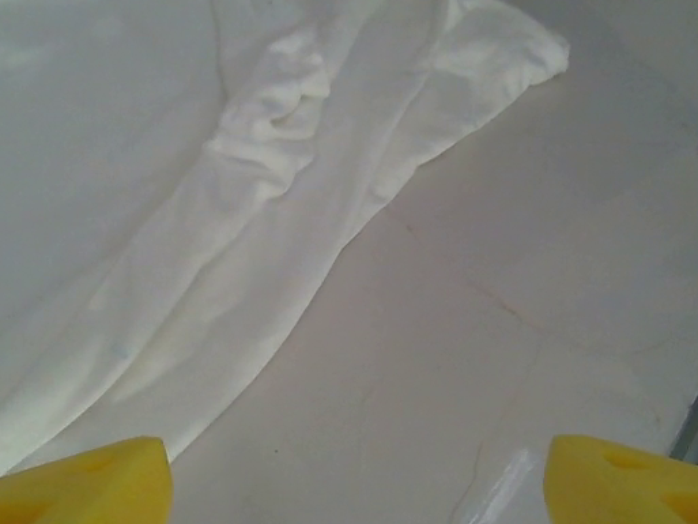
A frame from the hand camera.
* **the spot at pixel x=63, y=109 depth from viewpoint:** 27.4 cm
* **closest between the spot at pixel x=627, y=200 and the spot at pixel x=29, y=508:** The spot at pixel x=29, y=508
* **the spot at pixel x=421, y=21 z distance from camera:** 37.6 cm
* **the spot at pixel x=4, y=34 to the spot at pixel x=490, y=451 straight line:** 33.3 cm
* **the spot at pixel x=455, y=391 camera depth:** 27.6 cm
* **the spot at pixel x=490, y=451 observed depth:** 26.9 cm
